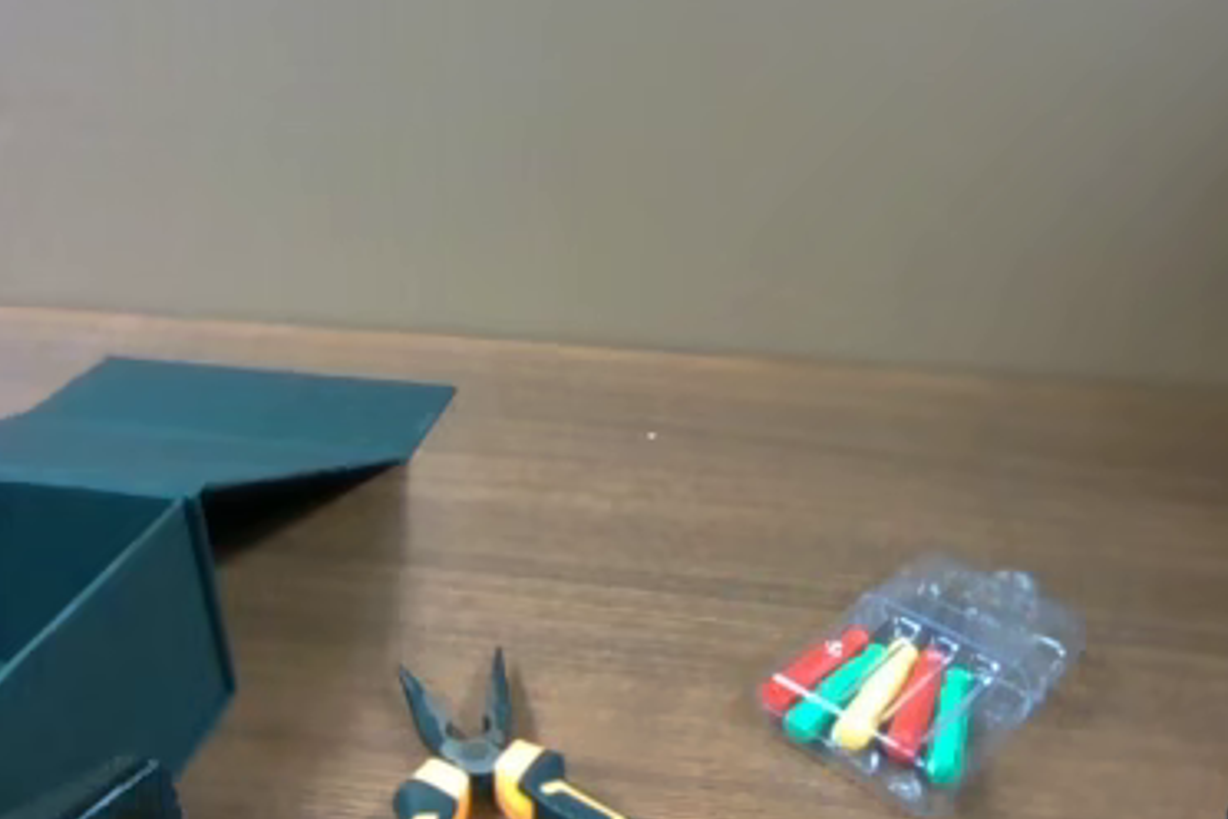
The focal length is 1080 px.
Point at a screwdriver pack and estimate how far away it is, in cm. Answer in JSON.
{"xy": [902, 695], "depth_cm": 35.5}
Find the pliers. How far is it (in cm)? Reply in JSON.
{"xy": [486, 767], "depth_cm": 31.9}
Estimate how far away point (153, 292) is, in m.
0.647
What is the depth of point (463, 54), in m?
0.567
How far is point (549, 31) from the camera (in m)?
0.559
